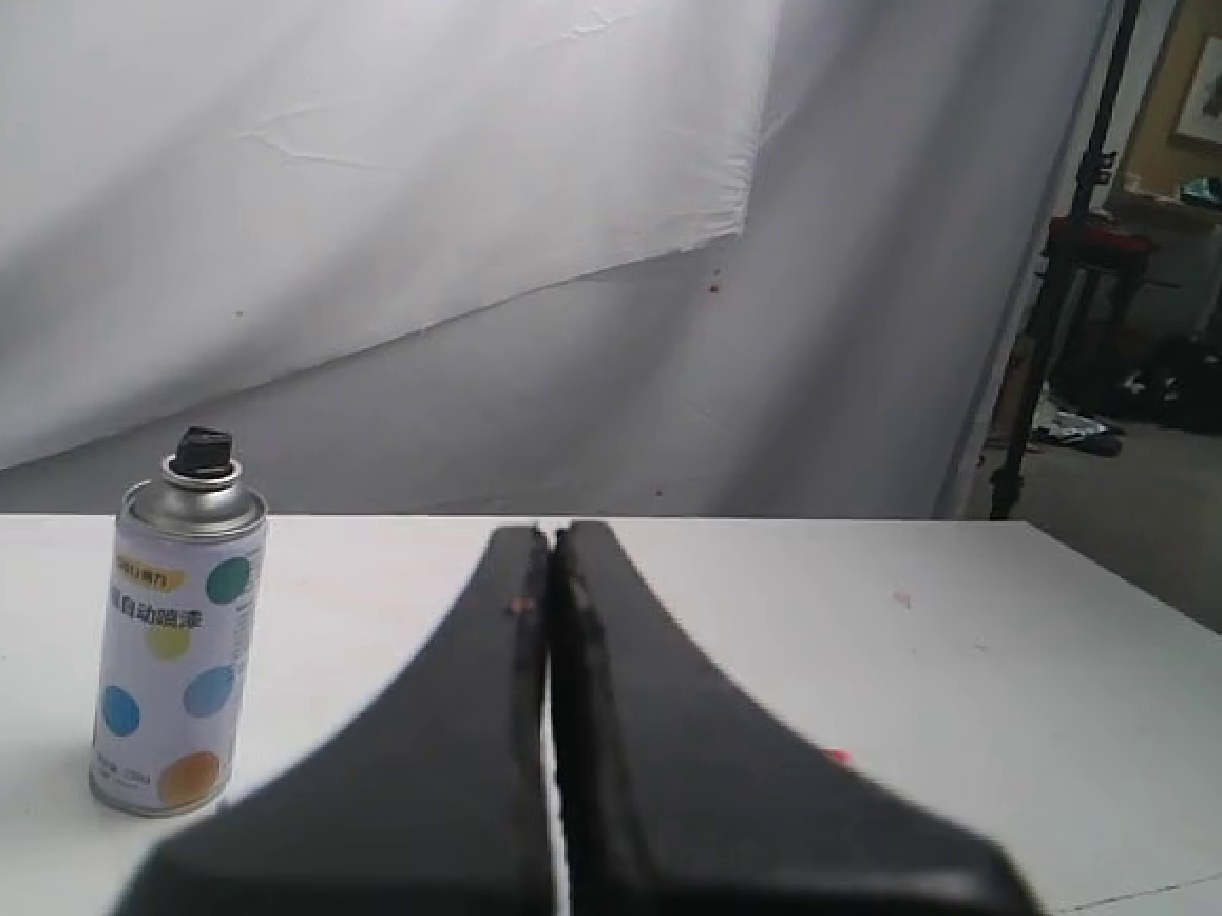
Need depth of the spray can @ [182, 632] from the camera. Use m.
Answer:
approx. 0.422 meters
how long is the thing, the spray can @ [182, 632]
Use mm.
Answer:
approx. 164 millimeters
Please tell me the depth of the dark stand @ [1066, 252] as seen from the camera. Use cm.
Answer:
approx. 130.4 centimeters
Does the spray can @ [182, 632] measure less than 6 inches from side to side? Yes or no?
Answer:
yes
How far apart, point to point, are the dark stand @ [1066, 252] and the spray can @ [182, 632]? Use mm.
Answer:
approx. 1214 millimeters
